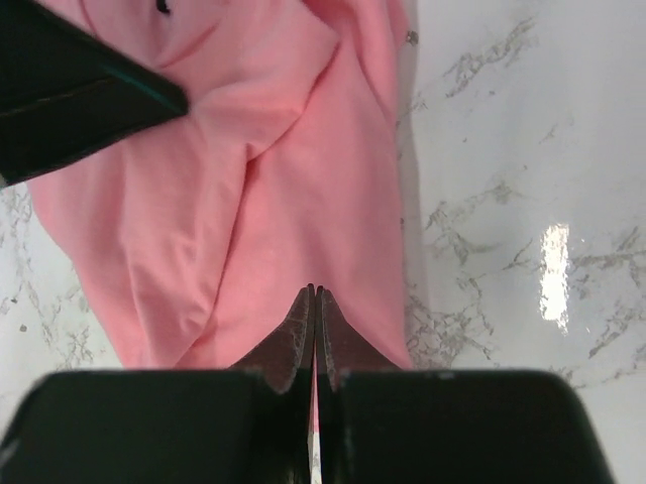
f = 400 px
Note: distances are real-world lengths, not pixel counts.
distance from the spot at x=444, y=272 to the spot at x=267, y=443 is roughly 0.147 m
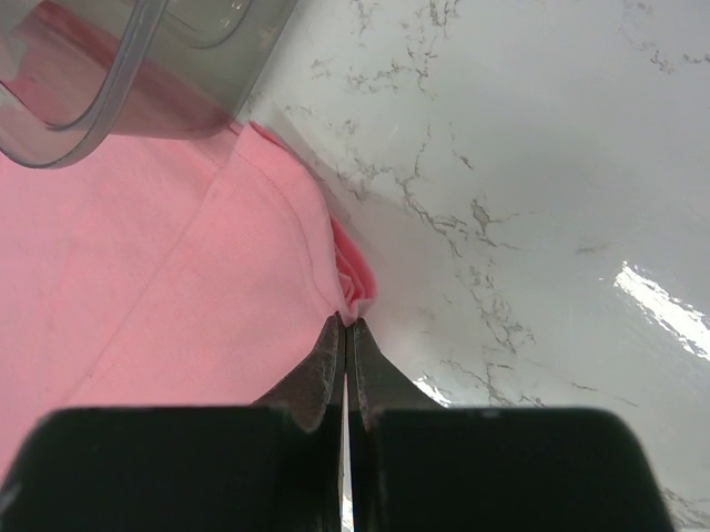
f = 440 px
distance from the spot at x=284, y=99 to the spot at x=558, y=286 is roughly 0.146 m
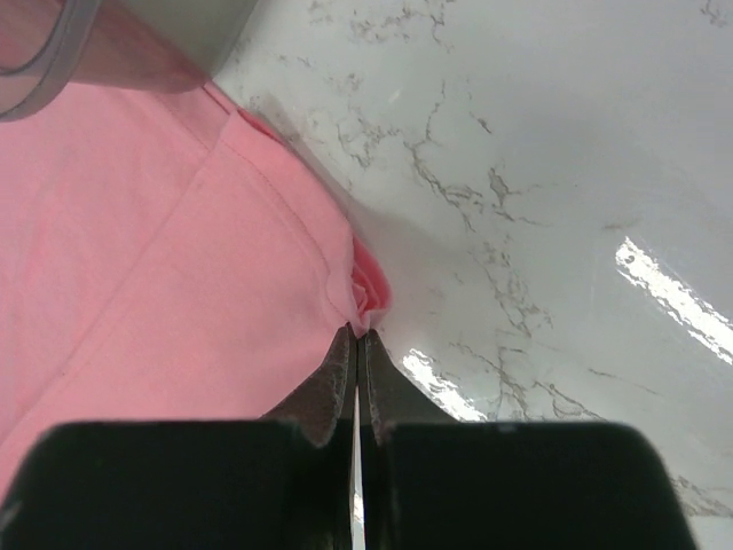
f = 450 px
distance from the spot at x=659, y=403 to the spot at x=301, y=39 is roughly 0.187 m
